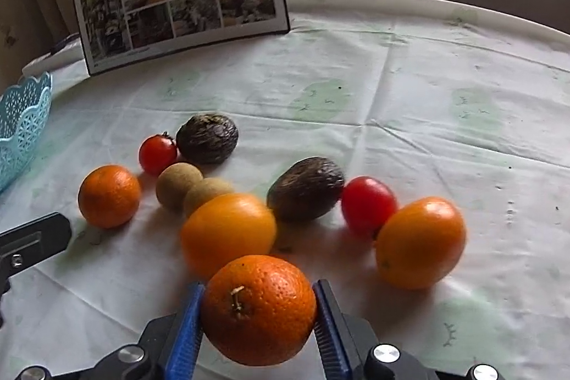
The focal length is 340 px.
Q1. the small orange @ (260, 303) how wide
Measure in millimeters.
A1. Something like 36 millimeters.

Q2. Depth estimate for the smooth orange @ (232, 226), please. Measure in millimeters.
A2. Roughly 140 millimeters from the viewpoint.

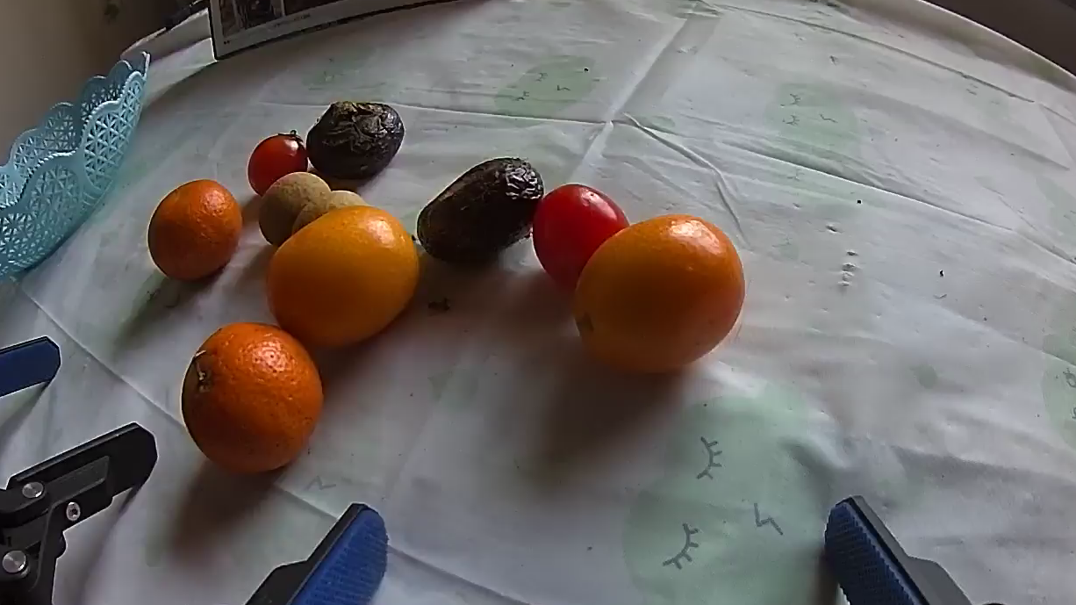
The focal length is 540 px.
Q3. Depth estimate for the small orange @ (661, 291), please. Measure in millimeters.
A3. Roughly 115 millimeters from the viewpoint.

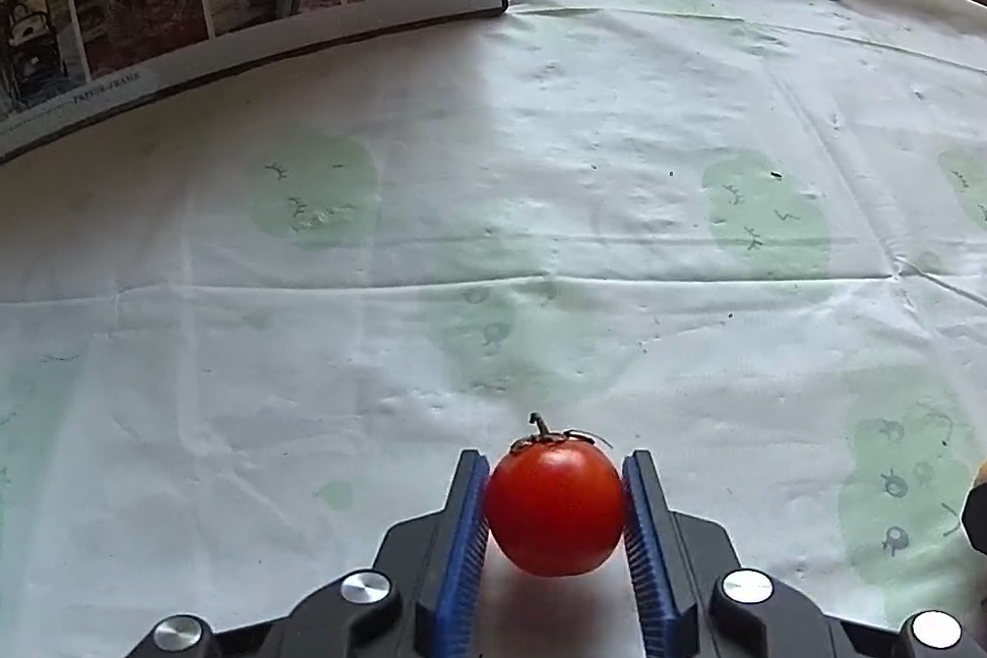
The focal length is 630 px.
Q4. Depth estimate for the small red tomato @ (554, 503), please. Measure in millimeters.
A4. Roughly 108 millimeters from the viewpoint.

